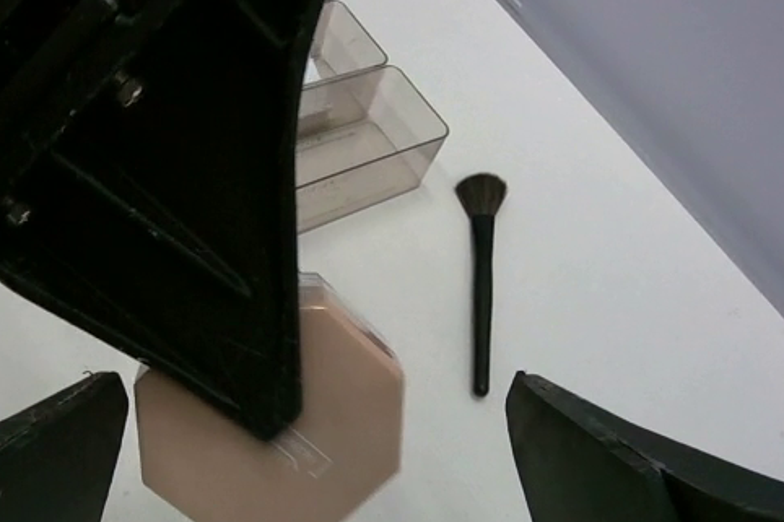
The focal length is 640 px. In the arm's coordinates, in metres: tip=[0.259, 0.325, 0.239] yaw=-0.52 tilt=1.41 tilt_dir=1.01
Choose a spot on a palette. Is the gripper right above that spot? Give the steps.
Palette: pixel (334, 454)
Going straight down, the gripper lands at: (311, 386)
Offset right in the picture ~ 0.009 m
Offset up in the picture ~ -0.011 m
Picture right, in the arm's axes = (cos(yaw), sin(yaw)) = (cos(-0.52), sin(-0.52)) = (0.868, -0.497)
Picture up, in the arm's axes = (-sin(yaw), cos(yaw)) = (0.497, 0.868)
Move = offset right * picture right + offset up * picture up = 0.009 * (0.868, -0.497) + (-0.011) * (0.497, 0.868) = (0.002, -0.014) m
New position = tip + move = (0.259, 0.325) + (0.002, -0.014) = (0.261, 0.311) m
Length of the move = sqrt(0.002**2 + (-0.014)**2) = 0.014 m
Lined up (within 0.02 m)? 0.014 < 0.02, so yes
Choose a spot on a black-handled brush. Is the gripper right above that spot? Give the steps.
Black-handled brush: pixel (480, 291)
Going straight down, the gripper lands at: (311, 386)
Offset right in the picture ~ 0.170 m
Offset up in the picture ~ 0.184 m
Picture right, in the arm's axes = (cos(yaw), sin(yaw)) = (cos(-0.52), sin(-0.52)) = (0.868, -0.497)
Picture up, in the arm's axes = (-sin(yaw), cos(yaw)) = (0.497, 0.868)
Move = offset right * picture right + offset up * picture up = 0.170 * (0.868, -0.497) + 0.184 * (0.497, 0.868) = (0.239, 0.075) m
New position = tip + move = (0.259, 0.325) + (0.239, 0.075) = (0.498, 0.400) m
Length of the move = sqrt(0.239**2 + 0.075**2) = 0.250 m
Lined up (within 0.02 m)? 0.250 >= 0.02, so no
